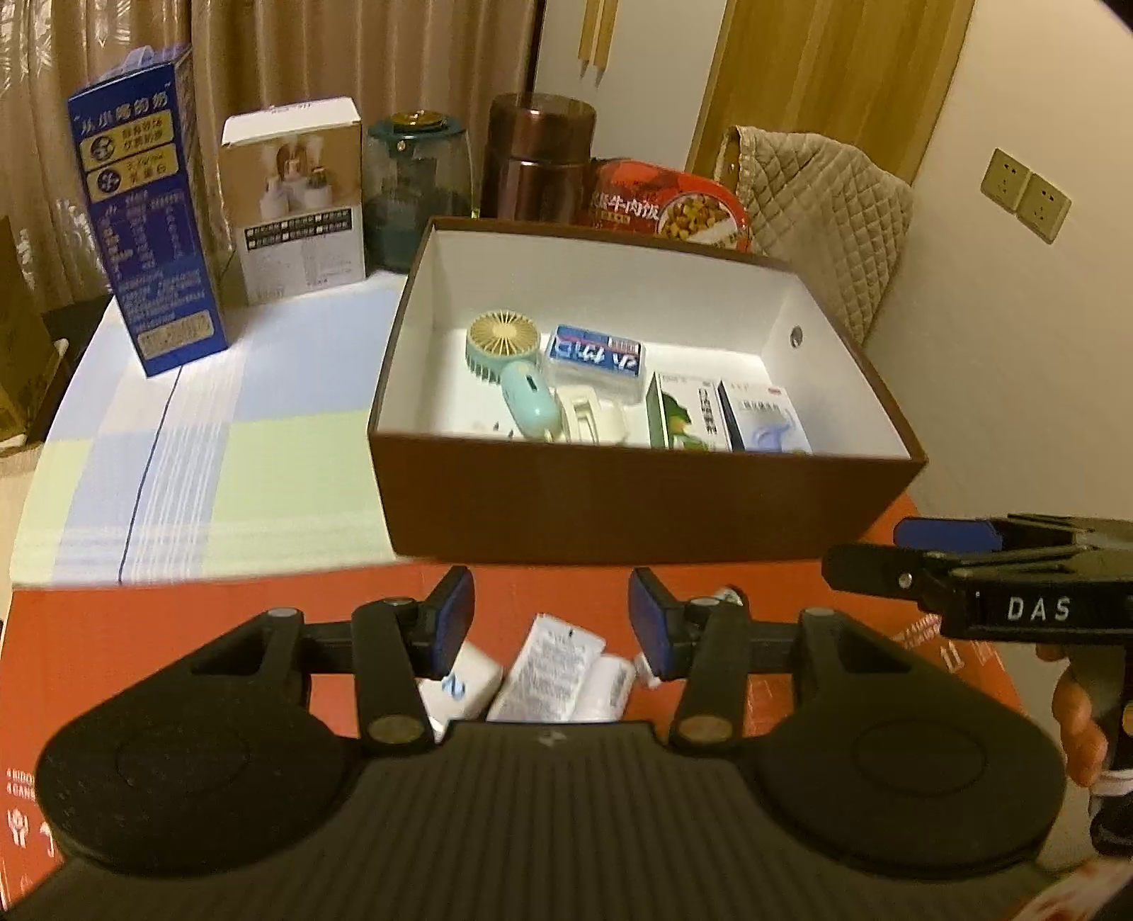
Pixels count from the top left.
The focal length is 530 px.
- how wide would u say the small fan is
I need it in centimeters. No need to be exact.
- 7cm
- Looking at this photo, what's the depth of the small fan? I need it in centimeters. No need to be exact.
- 43cm
- Estimate depth: the brown box seen at <466, 496>. I need it in centimeters. No need to be exact.
- 27cm
- How long would a straight line from the small fan seen at <501, 337> to the brown box seen at <466, 496> be? I need it in centimeters. No need to be exact.
- 19cm
- What depth does the camera see the blue milk carton seen at <151, 183> at? I need it in centimeters. No need to be exact.
- 27cm
